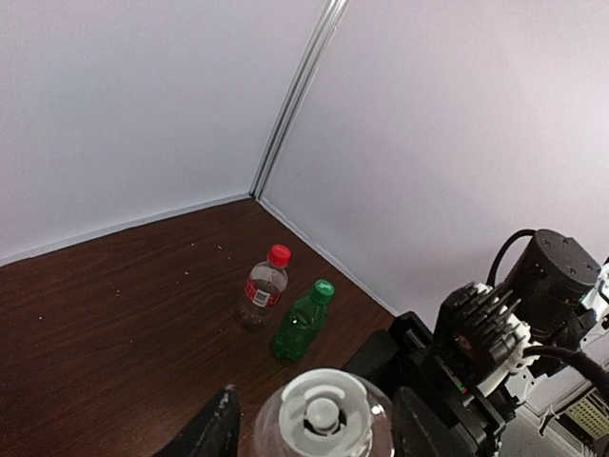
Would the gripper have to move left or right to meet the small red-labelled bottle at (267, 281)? The answer is left.
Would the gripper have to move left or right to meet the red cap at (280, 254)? The answer is left.
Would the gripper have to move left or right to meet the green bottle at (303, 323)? The answer is left.
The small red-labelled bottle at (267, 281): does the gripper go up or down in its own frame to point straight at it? It's down in the gripper's frame.
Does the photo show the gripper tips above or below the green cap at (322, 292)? The gripper tips appear below the green cap at (322, 292) in the photo.
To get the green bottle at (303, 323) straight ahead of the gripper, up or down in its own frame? The gripper should go down.
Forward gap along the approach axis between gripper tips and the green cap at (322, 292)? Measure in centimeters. 29.9 cm ahead.
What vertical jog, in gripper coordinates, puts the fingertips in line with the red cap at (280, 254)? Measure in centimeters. The up/down offset of the red cap at (280, 254) from the tool axis, in the tool frame, is 12.4 cm down.
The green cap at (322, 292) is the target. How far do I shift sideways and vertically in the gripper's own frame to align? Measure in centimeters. Move 0.8 cm to the right and 15.8 cm down.
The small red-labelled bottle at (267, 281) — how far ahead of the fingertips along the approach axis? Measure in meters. Roughly 0.347 m ahead of the tips.
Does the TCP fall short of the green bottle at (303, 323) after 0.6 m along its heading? No.
